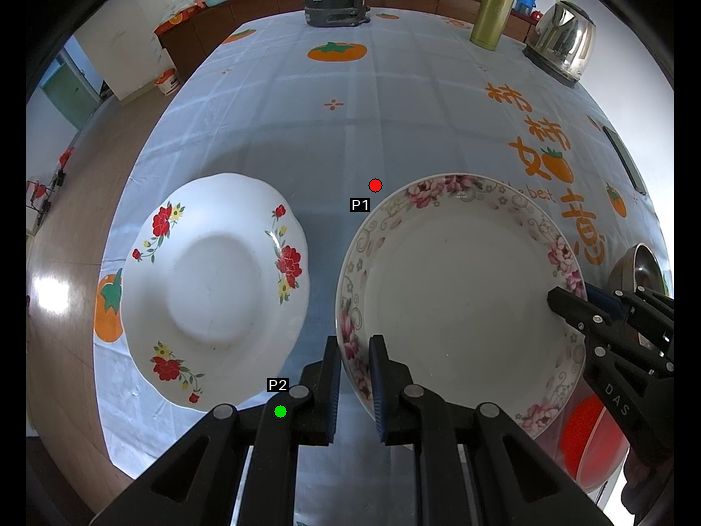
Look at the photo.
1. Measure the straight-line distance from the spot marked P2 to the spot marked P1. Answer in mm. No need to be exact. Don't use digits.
one hundred seventy-six millimetres
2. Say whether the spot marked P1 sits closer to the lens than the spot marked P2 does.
no
